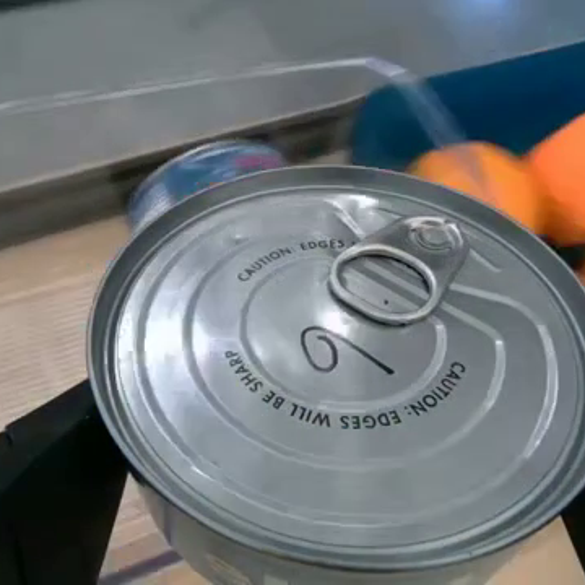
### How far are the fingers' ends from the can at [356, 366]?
0.032 m

